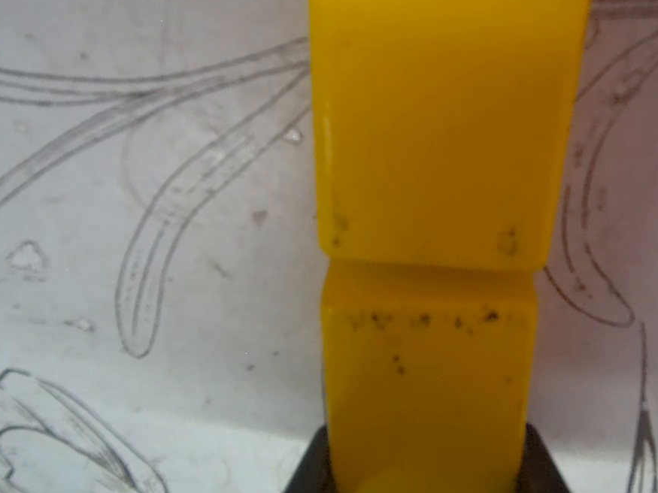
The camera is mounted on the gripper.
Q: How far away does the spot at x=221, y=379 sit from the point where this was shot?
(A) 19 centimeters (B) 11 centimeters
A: (B)
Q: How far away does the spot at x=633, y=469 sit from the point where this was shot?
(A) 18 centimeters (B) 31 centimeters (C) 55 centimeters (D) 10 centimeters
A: (D)
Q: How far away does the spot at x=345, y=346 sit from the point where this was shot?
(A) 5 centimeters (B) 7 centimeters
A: (B)
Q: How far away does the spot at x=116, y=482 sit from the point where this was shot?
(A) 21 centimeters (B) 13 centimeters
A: (B)
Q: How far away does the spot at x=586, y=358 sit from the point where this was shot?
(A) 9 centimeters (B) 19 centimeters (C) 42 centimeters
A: (A)
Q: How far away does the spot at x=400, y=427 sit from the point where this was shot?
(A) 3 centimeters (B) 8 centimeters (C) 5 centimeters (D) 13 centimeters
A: (B)
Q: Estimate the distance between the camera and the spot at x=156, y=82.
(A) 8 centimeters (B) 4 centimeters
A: (A)
